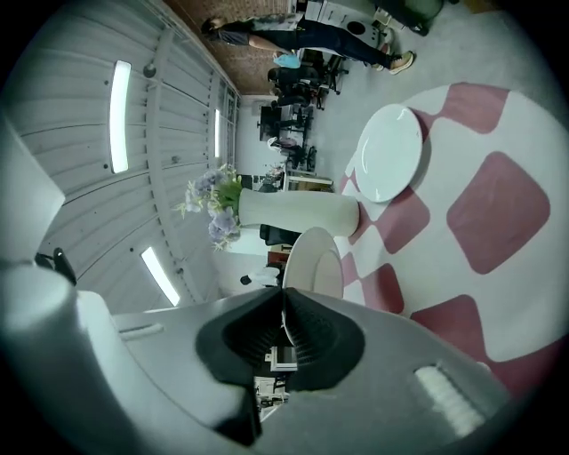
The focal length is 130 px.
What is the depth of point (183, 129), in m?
2.040
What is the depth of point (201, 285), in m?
3.317
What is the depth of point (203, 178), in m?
0.200
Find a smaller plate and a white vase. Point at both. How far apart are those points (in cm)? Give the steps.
Smaller plate: at (389, 146), depth ≈ 14.4 cm
White vase: at (291, 211), depth ≈ 24.8 cm
Offset across the image ≈ 15.9 cm
Depth offset = 24.8 - 14.4 = 10.4 cm
Straight-line distance = √(offset across the image² + depth offset²) = √(15.9² + 10.4²) = 19.0 cm
